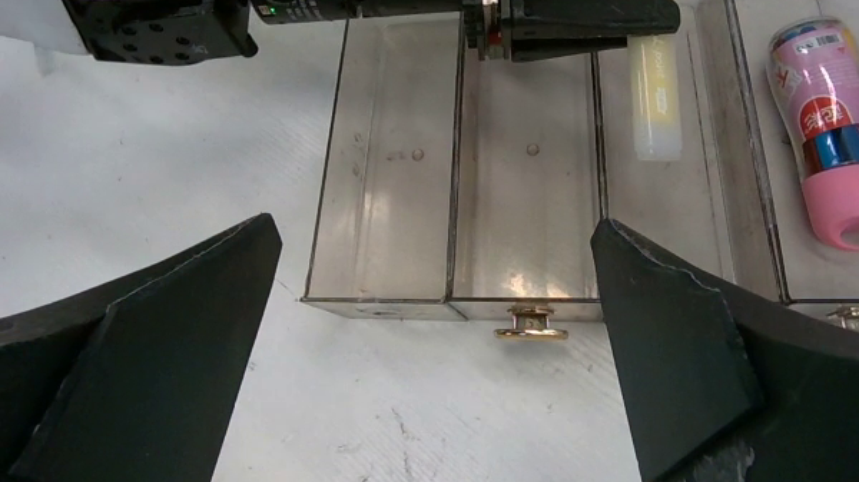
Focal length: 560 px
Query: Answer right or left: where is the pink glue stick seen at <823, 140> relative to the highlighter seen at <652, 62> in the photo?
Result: right
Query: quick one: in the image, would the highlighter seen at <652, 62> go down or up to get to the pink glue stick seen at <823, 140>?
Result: down
